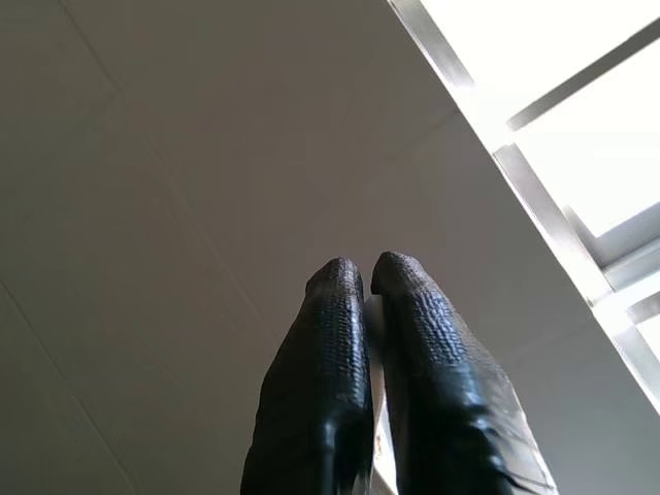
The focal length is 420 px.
Prompt: What depth would a depth sensor at the camera report for pixel x=484, y=269, in mm? Leave out the unit.
Response: 334

Prompt: hey which is further back, pixel x=89, y=133 or pixel x=384, y=152
Response: pixel x=89, y=133

Prompt: Tell me the depth offset from pixel x=299, y=194 to pixel x=177, y=359. Answer in mm. Leave out the unit.
Response: 62

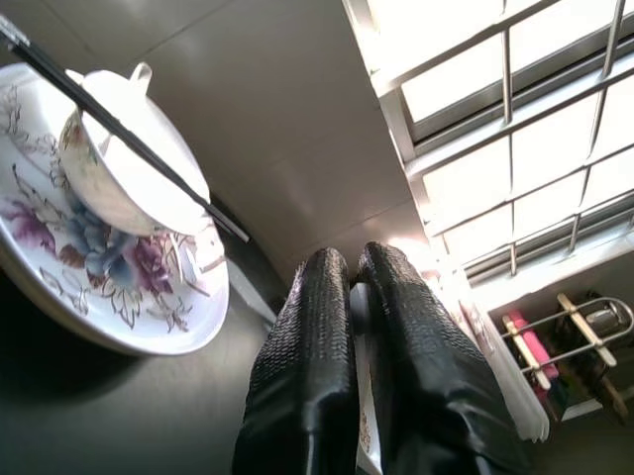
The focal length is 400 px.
Prompt: What depth would a depth sensor at the camera report for pixel x=175, y=204, in mm? Leave out the unit.
Response: 283

Prompt: hey which is further back, pixel x=62, y=31 or pixel x=174, y=449
Response: pixel x=62, y=31

